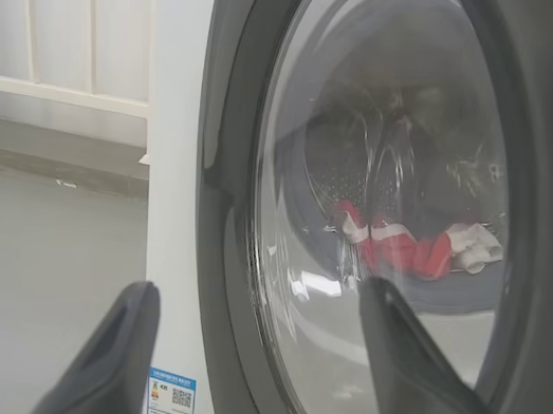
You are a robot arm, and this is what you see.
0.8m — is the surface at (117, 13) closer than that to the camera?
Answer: no
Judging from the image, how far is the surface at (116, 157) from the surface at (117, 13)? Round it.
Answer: 0.4m
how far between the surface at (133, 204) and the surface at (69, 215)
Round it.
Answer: 0.2m
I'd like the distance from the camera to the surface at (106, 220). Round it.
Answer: 1.3m
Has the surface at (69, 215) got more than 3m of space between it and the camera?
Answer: no
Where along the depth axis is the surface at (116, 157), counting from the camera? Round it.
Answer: 1.5m
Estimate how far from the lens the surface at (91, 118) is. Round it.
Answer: 1.6m
